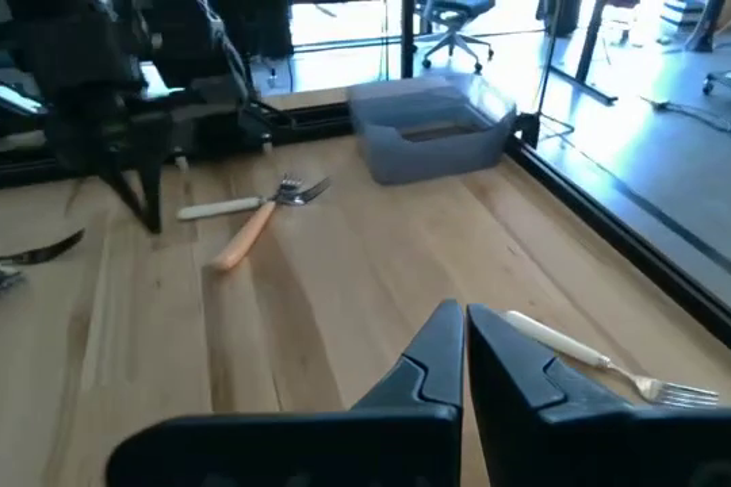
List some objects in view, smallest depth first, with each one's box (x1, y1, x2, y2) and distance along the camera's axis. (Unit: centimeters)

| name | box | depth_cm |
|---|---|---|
| metal fork | [502, 311, 719, 407] | 34.1 |
| orange-handled fork | [211, 177, 330, 272] | 43.8 |
| metal fork | [177, 173, 302, 221] | 53.8 |
| gray plastic bin | [349, 76, 516, 184] | 67.6 |

